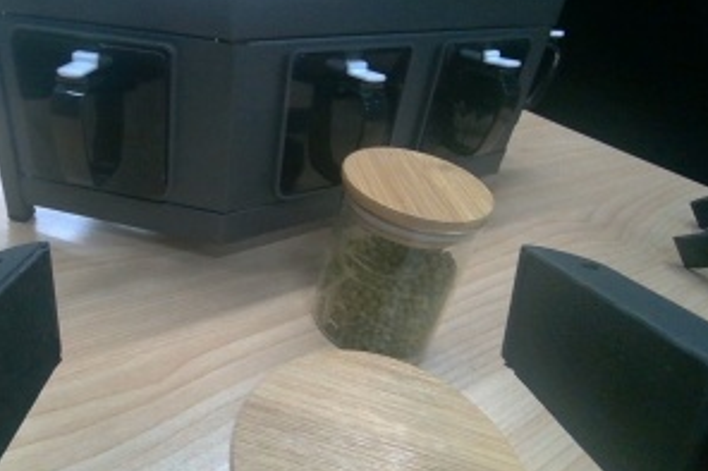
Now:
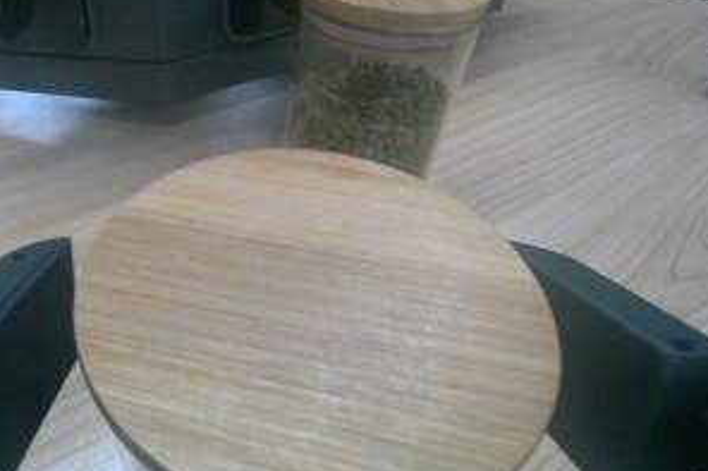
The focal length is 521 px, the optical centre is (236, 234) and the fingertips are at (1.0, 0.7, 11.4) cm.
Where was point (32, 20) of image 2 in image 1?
[118, 169]
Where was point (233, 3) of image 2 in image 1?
[284, 172]
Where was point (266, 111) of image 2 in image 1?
[299, 251]
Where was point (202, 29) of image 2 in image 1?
[256, 189]
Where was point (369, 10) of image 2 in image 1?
[402, 214]
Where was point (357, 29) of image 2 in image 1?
[390, 224]
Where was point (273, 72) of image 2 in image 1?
[309, 221]
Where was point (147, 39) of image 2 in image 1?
[213, 195]
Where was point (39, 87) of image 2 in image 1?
[113, 218]
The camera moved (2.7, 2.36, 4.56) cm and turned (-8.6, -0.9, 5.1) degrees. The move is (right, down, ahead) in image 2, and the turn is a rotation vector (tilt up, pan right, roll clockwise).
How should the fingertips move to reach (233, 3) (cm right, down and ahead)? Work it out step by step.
Match in image 1: (284, 172)
Lens distortion: small
With the camera's turn undone = (284, 172) rotated by (8.6, 0.9, -5.1) degrees = (284, 86)
Disparity in y = 86 - 3 = 83 px
Pixels from centre = 86 - 234 = -148 px
Depth = (focal length · move down - pixels from centre · move ahead) / disparity = (521 · 2.36 - (-148) · 4.56) / 83 = (1229.56 - (-674.88)) / 83 = 1904.44 / 83 = 22.9 cm
Right of the camera = (x - centre x) · depth / focal length = (233 - 236) · 22.9 / 521 = -0.1 cm
Down from the camera = (y - centre y) · depth / focal length = (3 - 234) · 22.9 / 521 = -10.2 cm
From the fingertips = (right, down, depth) - fingertips = (-0.1, -10.2, 22.9) - (1.0, 0.7, 11.4) = (-1.1, -10.9, 11.5) cm
Between the fingers? no
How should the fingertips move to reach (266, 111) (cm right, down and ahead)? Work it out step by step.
Match in image 1: (299, 251)
Lens distortion: small
With the camera's turn undone = (299, 251) rotated by (8.6, 0.9, -5.1) degrees = (306, 166)
Disparity in y = 166 - 111 = 55 px
Pixels from centre = 166 - 234 = -68 px
Depth = (focal length · move down - pixels from centre · move ahead) / disparity = (521 · 2.36 - (-68) · 4.56) / 55 = (1229.56 - (-310.08)) / 55 = 1539.64 / 55 = 28.0 cm
Right of the camera = (x - centre x) · depth / focal length = (266 - 236) · 28.0 / 521 = 1.6 cm
Down from the camera = (y - centre y) · depth / focal length = (111 - 234) · 28.0 / 521 = -6.6 cm
From the fingertips = (right, down, depth) - fingertips = (1.6, -6.6, 28.0) - (1.0, 0.7, 11.4) = (0.6, -7.3, 16.6) cm
Between the fingers? no
